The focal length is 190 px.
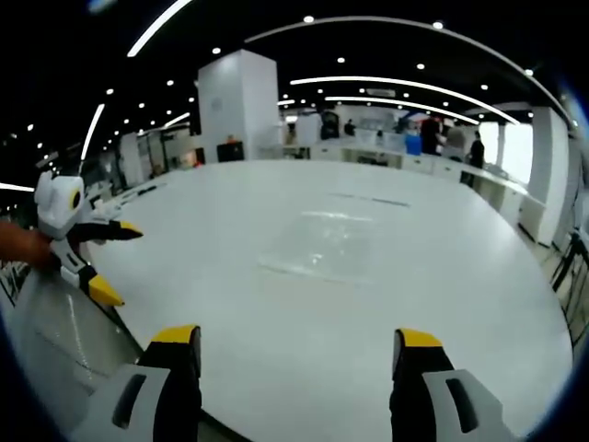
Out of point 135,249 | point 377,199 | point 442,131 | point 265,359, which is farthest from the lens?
point 442,131

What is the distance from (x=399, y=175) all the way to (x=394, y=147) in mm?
1603

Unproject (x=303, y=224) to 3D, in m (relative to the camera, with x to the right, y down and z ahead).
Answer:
(0.016, -0.019, 0.406)

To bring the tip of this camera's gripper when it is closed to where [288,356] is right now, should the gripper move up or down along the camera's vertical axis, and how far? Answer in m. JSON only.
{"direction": "down", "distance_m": 0.067}

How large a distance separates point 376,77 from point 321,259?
5.084m

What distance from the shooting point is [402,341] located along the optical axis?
3.07 inches

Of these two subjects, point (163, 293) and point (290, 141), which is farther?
point (290, 141)

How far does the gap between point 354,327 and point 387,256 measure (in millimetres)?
153

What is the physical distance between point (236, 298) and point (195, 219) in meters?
0.312

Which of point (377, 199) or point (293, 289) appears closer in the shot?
point (293, 289)

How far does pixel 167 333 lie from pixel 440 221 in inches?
21.68

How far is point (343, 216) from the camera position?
0.432 m

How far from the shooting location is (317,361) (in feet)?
0.523

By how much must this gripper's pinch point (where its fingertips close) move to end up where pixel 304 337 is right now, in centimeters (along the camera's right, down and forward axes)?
(-0.2, 5.5, 5.8)

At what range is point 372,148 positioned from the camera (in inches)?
78.44

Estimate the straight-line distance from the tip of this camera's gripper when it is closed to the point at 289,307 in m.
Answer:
0.104

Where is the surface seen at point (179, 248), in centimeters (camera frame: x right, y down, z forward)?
(-23.3, 3.0, 34.2)

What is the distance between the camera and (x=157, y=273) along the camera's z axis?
272 millimetres

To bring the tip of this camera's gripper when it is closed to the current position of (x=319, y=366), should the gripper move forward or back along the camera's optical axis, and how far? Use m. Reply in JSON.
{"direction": "forward", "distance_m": 0.027}

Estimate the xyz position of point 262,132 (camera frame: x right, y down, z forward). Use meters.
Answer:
(-0.446, -1.369, 2.357)

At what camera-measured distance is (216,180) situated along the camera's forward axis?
2.650 ft

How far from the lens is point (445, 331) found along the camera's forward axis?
15.9cm

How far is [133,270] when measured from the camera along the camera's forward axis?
0.904 ft

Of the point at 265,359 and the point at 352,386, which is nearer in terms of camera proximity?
the point at 352,386

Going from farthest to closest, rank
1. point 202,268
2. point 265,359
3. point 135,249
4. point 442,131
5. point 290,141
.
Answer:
point 442,131 > point 290,141 > point 135,249 > point 202,268 > point 265,359

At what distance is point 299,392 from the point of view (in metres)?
0.131

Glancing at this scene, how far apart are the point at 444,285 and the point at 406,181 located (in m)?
0.635
